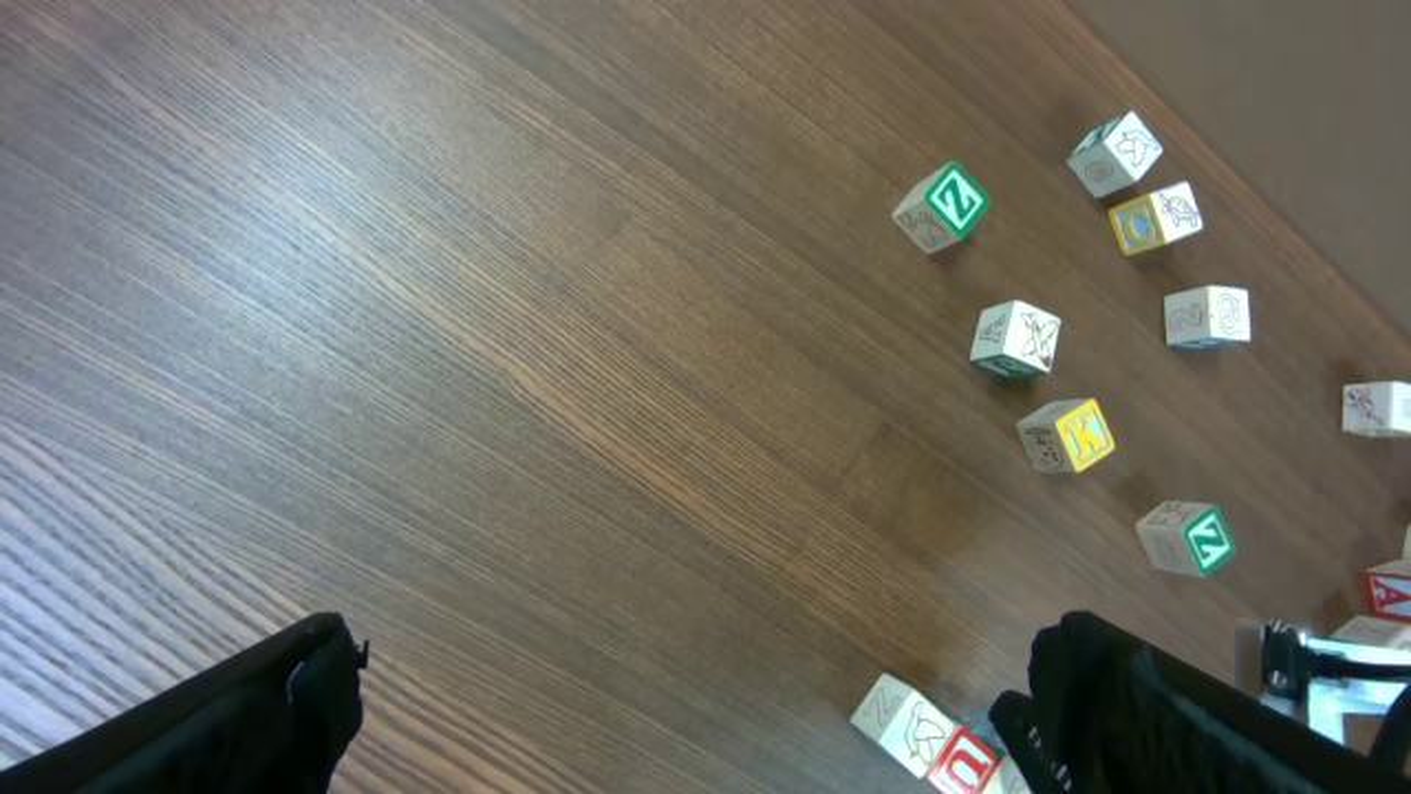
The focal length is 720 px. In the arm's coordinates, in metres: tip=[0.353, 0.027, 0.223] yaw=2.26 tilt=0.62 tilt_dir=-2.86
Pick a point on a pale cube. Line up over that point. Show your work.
Pale cube: at (1017, 334)
Going straight down, the gripper lands at: (559, 527)
Error right in the picture ≈ 0.224 m
Error up in the picture ≈ 0.095 m
Picture right, in the arm's axes = (cos(yaw), sin(yaw)) = (cos(2.26), sin(2.26)) = (-0.636, 0.772)
Picture up, in the arm's axes = (-sin(yaw), cos(yaw)) = (-0.772, -0.636)
Move = error right · picture right + error up · picture up = 0.224 · (-0.636, 0.772) + 0.095 · (-0.772, -0.636) = (-0.216, 0.113) m
Goal = tip + move = (0.353, 0.027) + (-0.216, 0.113) = (0.137, 0.140) m
Distance to move = √((-0.216)² + 0.113²) = 0.244 m
Lined up before the move (within 0.02 m)? 0.244 ≥ 0.02, so no
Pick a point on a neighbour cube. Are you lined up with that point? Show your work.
Neighbour cube: at (1114, 155)
Going straight down, the gripper lands at: (559, 527)
Error right in the picture ≈ 0.293 m
Error up in the picture ≈ 0.199 m
Picture right, in the arm's axes = (cos(yaw), sin(yaw)) = (cos(2.26), sin(2.26)) = (-0.636, 0.772)
Picture up, in the arm's axes = (-sin(yaw), cos(yaw)) = (-0.772, -0.636)
Move = error right · picture right + error up · picture up = 0.293 · (-0.636, 0.772) + 0.199 · (-0.772, -0.636) = (-0.340, 0.100) m
Goal = tip + move = (0.353, 0.027) + (-0.340, 0.100) = (0.013, 0.127) m
Distance to move = √((-0.340)² + 0.100²) = 0.354 m
Lined up (within 0.02 m)? 0.354 ≥ 0.02, so no
